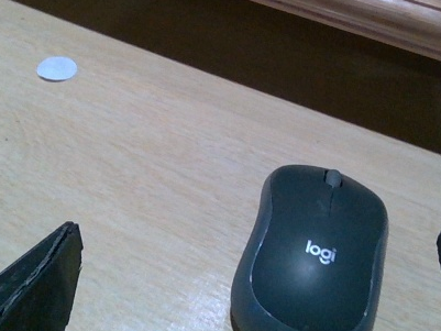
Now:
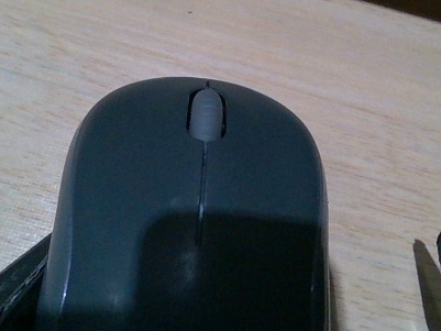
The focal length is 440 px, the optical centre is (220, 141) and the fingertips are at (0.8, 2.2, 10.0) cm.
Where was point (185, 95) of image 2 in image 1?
[321, 171]
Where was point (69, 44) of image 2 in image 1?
[254, 148]
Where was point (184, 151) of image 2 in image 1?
[322, 187]
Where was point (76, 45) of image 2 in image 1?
[257, 149]
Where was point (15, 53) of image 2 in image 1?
[227, 149]
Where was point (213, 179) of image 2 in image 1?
[336, 198]
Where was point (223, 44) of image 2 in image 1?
[335, 159]
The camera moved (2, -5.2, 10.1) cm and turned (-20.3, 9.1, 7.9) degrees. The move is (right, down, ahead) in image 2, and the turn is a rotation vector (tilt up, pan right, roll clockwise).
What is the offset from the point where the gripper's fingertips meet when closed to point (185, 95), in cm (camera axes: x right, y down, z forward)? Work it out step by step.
Same point in image 1: (321, 171)
Lens distortion: small
With the camera's turn undone = (321, 171) rotated by (20.3, -9.1, -7.9) degrees = (244, 3)
Shift in y = 3 − 95 = -92 px
Pixels from centre = 3 − 141 = -138 px
Depth = (focal length × move down − pixels from centre × move ahead) / shift = (440 × (-5.2) − (-138) × 10.1) / (-92) = (-2288 − (-1393.8)) / (-92) = -894.2 / (-92) = 9.7 cm
Right of the camera = (x − centre x) × depth / focal length = (185 − 220) × 9.7 / 440 = -0.8 cm
Down from the camera = (y − centre y) × depth / focal length = (95 − 141) × 9.7 / 440 = -1.0 cm
Offset = (right, down, depth) − fingertips = (-0.8, -1.0, 9.7) − (0.8, 2.2, 10.0) = (-1.6, -3.2, -0.3) cm
Would the fingertips close on that exact spot? no
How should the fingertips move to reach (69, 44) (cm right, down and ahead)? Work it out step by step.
Same point in image 1: (254, 148)
Lens distortion: small
With the camera's turn undone = (254, 148) rotated by (20.3, -9.1, -7.9) degrees = (173, -14)
Shift in x = 173 − 69 = 104 px
Pixels from centre = 173 − 220 = -47 px
Depth = (focal length × move right − pixels from centre × move ahead) / shift = (440 × 2 − (-47) × 10.1) / 104 = (880 − (-474.7)) / 104 = 1354.7 / 104 = 13.0 cm
Right of the camera = (x − centre x) × depth / focal length = (69 − 220) × 13.0 / 440 = -4.5 cm
Down from the camera = (y − centre y) × depth / focal length = (44 − 141) × 13.0 / 440 = -2.9 cm
Offset = (right, down, depth) − fingertips = (-4.5, -2.9, 13.0) − (0.8, 2.2, 10.0) = (-5.3, -5.1, 3.0) cm
Would the fingertips close on that exact spot? no
